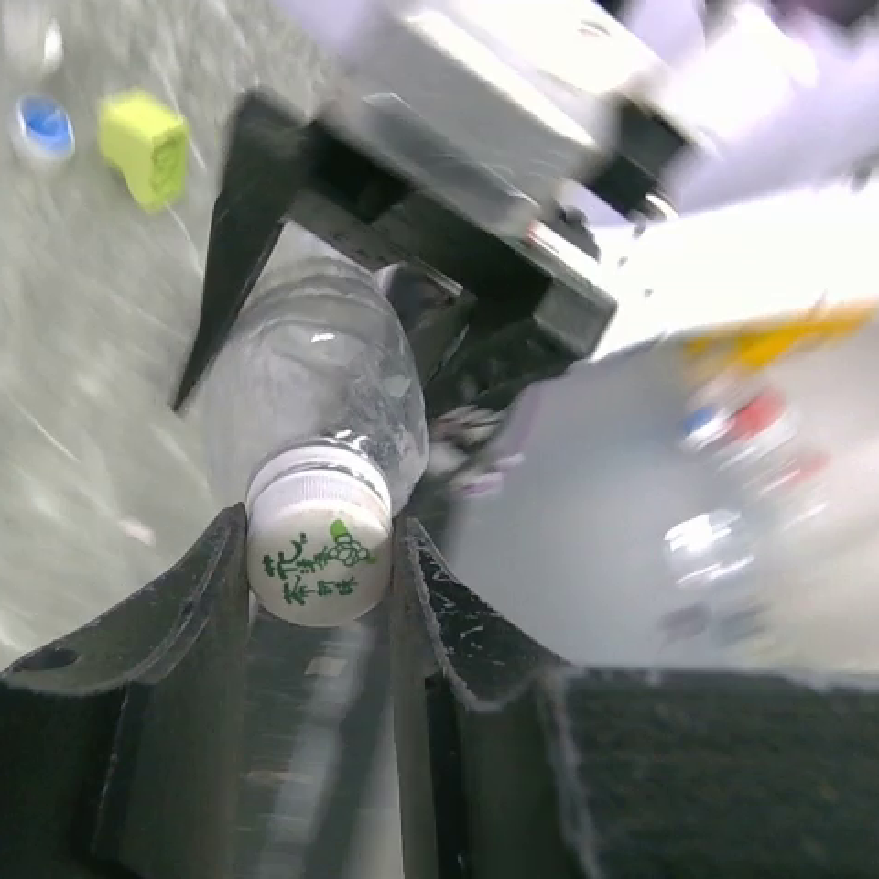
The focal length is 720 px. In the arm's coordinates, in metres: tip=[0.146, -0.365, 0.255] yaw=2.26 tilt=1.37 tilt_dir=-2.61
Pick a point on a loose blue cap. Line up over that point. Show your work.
Loose blue cap: at (43, 127)
Where the gripper would land: (33, 656)
Offset right in the picture ≈ -0.055 m
Offset up in the picture ≈ 0.270 m
Picture right, in the arm's axes = (cos(yaw), sin(yaw)) = (cos(2.26), sin(2.26)) = (-0.636, 0.772)
Picture up, in the arm's axes = (-sin(yaw), cos(yaw)) = (-0.772, -0.636)
Move = offset right * picture right + offset up * picture up = -0.055 * (-0.636, 0.772) + 0.270 * (-0.772, -0.636) = (-0.173, -0.214) m
New position = tip + move = (0.146, -0.365) + (-0.173, -0.214) = (-0.027, -0.579) m
Distance to move = sqrt((-0.173)^2 + (-0.214)^2) = 0.275 m
Already lined up (within 0.02 m)? 0.275 >= 0.02, so no
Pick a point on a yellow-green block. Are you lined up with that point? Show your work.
Yellow-green block: at (145, 147)
Where the gripper would land: (33, 656)
Offset right in the picture ≈ -0.005 m, after correcting for the viewing angle (in raw pixels, the point is right of the landing spot)
Offset up in the picture ≈ 0.267 m
Picture right, in the arm's axes = (cos(yaw), sin(yaw)) = (cos(2.26), sin(2.26)) = (-0.636, 0.772)
Picture up, in the arm's axes = (-sin(yaw), cos(yaw)) = (-0.772, -0.636)
Move = offset right * picture right + offset up * picture up = -0.005 * (-0.636, 0.772) + 0.267 * (-0.772, -0.636) = (-0.203, -0.174) m
New position = tip + move = (0.146, -0.365) + (-0.203, -0.174) = (-0.057, -0.539) m
Distance to move = sqrt((-0.203)^2 + (-0.174)^2) = 0.267 m
Lined up (within 0.02 m)? 0.267 >= 0.02, so no
